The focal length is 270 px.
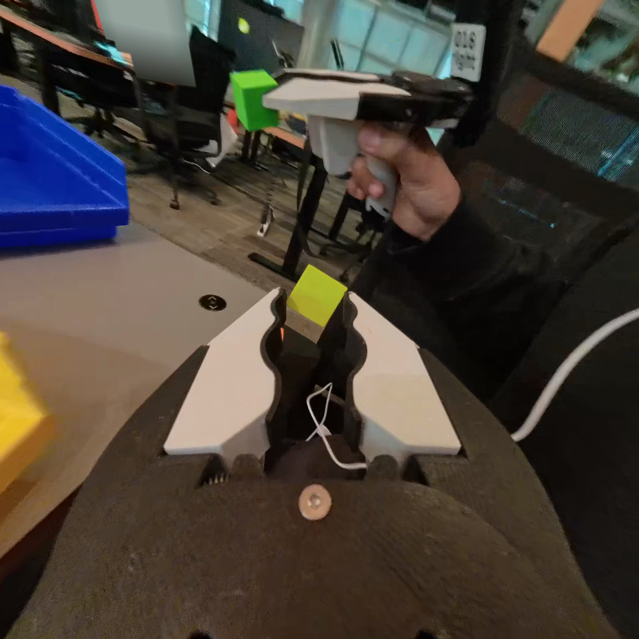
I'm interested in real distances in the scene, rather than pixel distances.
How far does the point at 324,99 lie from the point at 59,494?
306 mm

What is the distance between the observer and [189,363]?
87 mm

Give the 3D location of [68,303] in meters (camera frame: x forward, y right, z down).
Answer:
(0.275, -0.258, -0.016)

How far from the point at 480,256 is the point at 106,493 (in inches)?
11.94

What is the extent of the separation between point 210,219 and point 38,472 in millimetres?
2152

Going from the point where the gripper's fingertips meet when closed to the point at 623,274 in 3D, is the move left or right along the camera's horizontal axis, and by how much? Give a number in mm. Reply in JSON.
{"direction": "right", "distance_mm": 234}

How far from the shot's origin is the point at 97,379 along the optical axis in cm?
23.0

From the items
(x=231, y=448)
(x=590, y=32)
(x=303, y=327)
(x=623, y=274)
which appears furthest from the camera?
(x=590, y=32)

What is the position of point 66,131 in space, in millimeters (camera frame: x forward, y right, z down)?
(375, -354, -263)

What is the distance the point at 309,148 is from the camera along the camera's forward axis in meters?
1.27

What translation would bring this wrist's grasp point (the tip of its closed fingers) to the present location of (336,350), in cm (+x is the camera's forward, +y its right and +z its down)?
(30.5, 3.0, 6.7)

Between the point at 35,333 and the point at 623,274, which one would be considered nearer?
the point at 623,274

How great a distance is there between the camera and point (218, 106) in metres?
1.94

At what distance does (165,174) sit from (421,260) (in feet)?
9.45

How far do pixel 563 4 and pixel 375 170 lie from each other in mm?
2590

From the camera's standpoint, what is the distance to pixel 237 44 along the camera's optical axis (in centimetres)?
479.5

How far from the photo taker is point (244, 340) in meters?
0.10

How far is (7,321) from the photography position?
24.0 cm

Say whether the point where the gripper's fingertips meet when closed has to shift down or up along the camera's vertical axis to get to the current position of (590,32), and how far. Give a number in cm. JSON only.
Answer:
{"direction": "up", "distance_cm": 325.7}

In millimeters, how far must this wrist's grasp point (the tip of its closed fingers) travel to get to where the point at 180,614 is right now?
129

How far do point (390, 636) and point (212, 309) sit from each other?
1.137 feet

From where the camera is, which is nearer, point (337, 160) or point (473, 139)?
point (337, 160)

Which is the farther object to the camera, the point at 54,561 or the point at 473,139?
the point at 473,139

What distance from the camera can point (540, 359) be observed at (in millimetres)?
223

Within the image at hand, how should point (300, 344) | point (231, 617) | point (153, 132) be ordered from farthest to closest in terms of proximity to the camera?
point (153, 132), point (300, 344), point (231, 617)

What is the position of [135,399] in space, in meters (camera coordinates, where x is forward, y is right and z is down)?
(0.229, -0.157, 0.068)

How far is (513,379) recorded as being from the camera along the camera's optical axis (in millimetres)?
242
